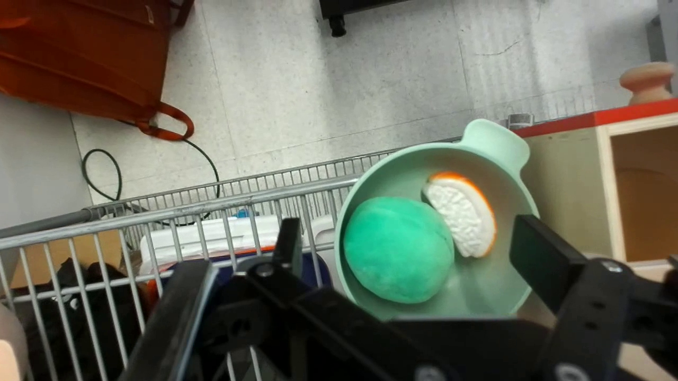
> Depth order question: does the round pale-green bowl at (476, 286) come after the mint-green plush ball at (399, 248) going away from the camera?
yes
